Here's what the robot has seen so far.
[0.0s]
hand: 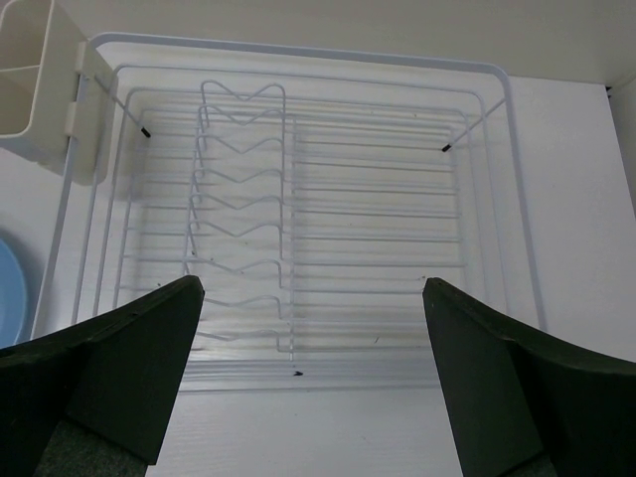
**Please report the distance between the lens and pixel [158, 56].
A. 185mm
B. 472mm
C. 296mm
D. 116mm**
B

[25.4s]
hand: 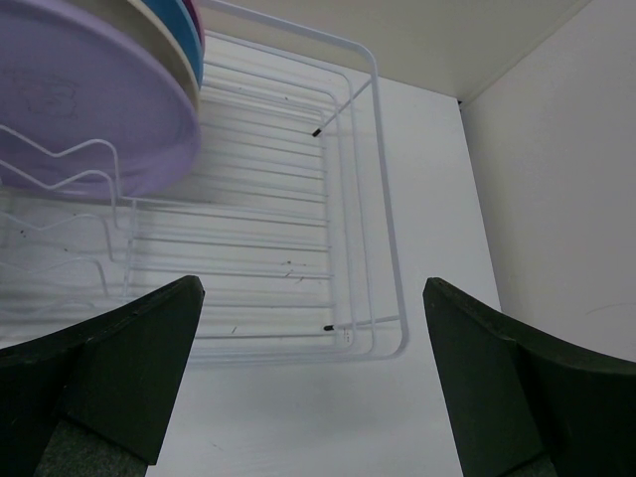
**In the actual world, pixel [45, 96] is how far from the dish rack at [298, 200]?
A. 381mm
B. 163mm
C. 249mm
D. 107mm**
C

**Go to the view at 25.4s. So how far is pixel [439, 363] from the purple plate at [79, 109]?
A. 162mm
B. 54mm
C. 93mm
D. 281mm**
D

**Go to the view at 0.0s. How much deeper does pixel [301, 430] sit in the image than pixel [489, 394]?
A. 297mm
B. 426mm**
A

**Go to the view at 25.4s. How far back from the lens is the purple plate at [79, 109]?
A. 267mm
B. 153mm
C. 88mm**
A

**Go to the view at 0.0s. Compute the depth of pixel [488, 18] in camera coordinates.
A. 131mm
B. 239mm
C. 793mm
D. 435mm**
D

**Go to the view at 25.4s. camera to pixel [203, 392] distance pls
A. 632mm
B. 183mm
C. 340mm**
C

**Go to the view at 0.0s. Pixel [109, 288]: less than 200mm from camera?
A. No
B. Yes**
A

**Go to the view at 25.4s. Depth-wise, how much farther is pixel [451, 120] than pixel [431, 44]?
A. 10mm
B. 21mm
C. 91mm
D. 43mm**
C

